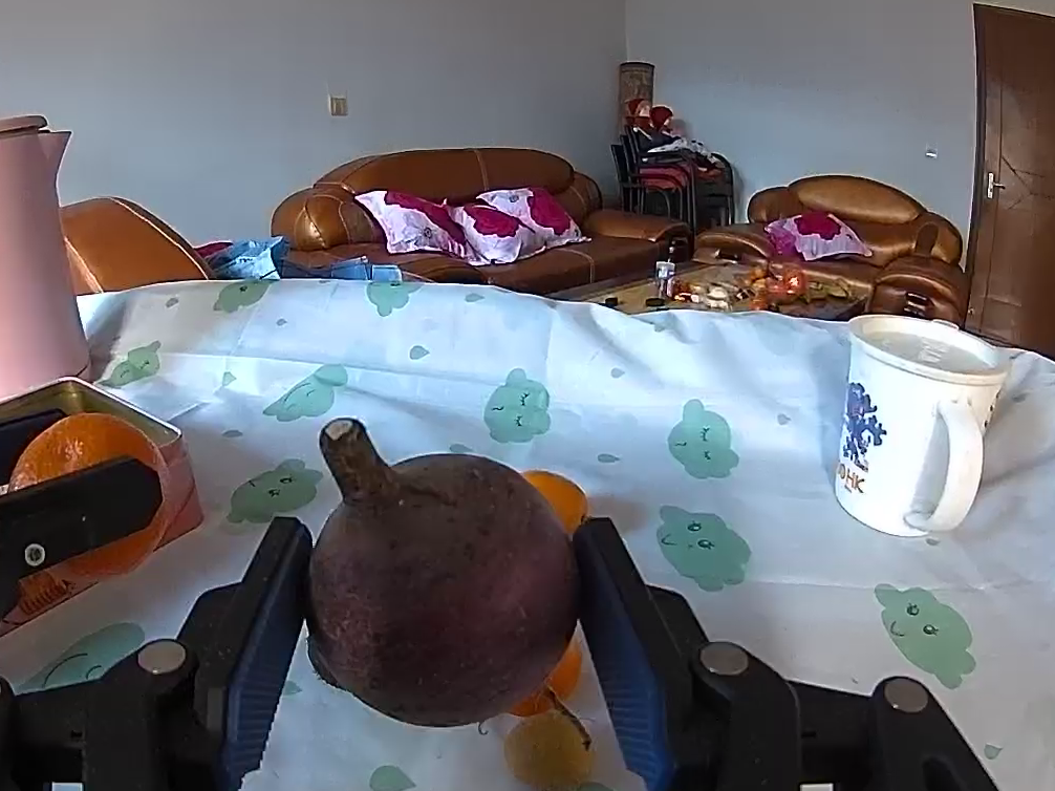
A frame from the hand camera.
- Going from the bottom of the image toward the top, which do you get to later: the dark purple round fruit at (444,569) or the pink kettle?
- the pink kettle
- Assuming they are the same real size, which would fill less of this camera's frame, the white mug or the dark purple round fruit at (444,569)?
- the white mug
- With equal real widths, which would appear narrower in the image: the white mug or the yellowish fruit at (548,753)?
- the white mug
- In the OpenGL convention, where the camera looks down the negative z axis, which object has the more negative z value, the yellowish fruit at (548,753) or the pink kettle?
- the pink kettle
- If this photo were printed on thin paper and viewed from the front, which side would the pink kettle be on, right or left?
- left
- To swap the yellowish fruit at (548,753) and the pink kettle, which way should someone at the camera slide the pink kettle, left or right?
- right
